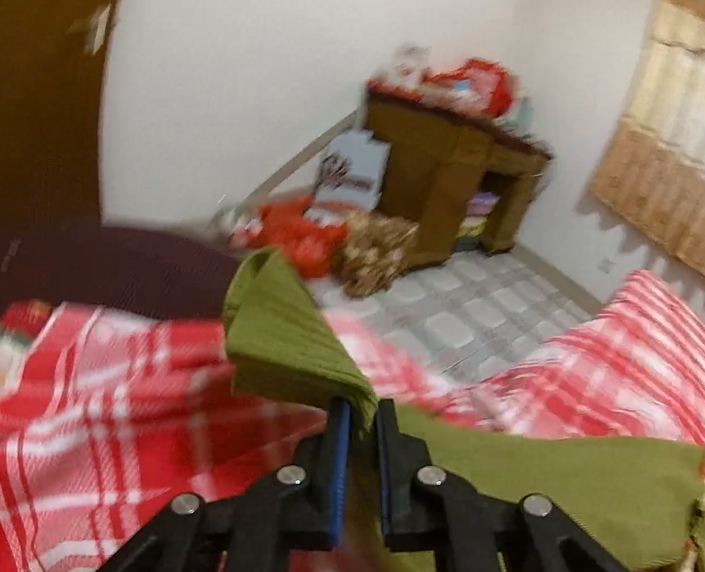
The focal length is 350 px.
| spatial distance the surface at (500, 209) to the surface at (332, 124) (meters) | 1.0 |
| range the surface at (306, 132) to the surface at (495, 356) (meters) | 1.1 |
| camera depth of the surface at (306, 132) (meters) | 1.3 |
